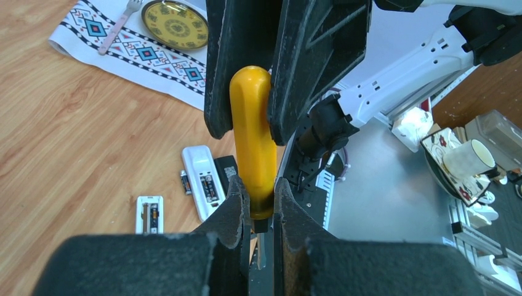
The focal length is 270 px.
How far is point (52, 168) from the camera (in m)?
0.363
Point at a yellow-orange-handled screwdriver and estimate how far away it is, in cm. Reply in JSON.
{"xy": [251, 135], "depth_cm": 10.2}
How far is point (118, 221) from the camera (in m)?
0.369
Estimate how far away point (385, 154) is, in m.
0.720
